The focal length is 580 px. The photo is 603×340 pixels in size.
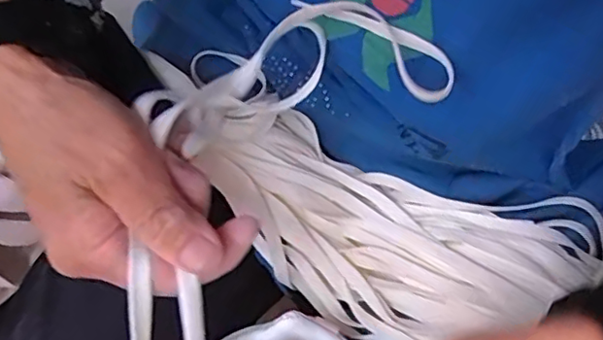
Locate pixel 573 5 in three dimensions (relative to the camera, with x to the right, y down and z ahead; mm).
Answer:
(114, -69, 234)

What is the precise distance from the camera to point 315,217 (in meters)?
0.354

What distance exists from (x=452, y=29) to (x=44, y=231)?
0.641ft

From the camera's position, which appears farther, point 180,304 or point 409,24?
point 409,24

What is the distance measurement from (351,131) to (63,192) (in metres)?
0.191

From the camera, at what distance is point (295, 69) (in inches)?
13.75

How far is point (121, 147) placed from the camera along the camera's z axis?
227 mm

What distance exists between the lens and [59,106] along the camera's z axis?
227 millimetres

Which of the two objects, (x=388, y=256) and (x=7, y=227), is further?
(x=7, y=227)

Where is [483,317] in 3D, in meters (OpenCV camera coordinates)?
(0.098, 0.079, 0.311)

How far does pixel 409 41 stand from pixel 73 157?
0.518 ft

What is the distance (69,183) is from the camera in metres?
0.225

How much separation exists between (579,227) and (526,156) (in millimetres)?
60

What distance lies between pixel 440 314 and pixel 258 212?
0.380 ft

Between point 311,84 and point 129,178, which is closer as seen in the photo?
point 129,178

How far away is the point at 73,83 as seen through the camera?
0.776 feet

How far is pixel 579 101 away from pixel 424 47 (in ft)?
0.249

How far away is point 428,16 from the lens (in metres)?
0.278

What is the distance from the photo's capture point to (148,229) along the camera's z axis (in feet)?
0.768

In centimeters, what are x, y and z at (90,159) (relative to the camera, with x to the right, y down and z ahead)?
(-7.8, -0.4, 22.2)

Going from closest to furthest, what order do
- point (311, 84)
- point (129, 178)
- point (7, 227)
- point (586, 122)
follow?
point (129, 178), point (586, 122), point (311, 84), point (7, 227)

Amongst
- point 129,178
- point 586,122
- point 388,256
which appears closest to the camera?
point 129,178

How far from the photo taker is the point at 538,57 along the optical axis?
25.4 cm
